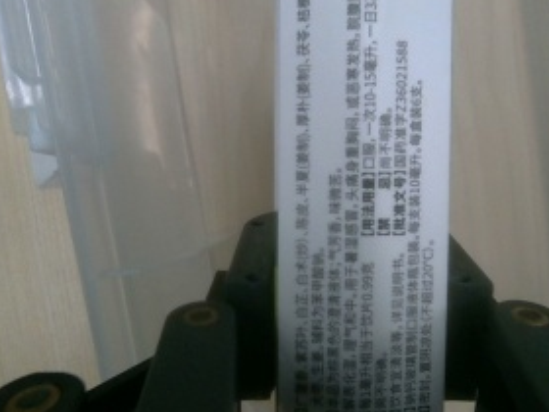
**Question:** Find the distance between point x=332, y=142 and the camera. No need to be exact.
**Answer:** 7 centimetres from the camera.

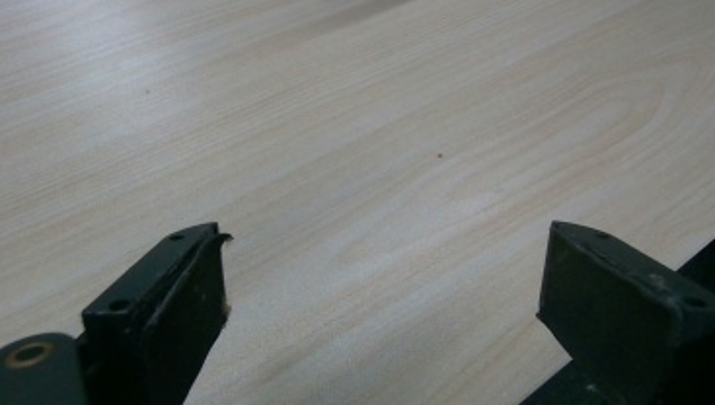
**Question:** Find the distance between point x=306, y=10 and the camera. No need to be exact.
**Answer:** 23 centimetres from the camera.

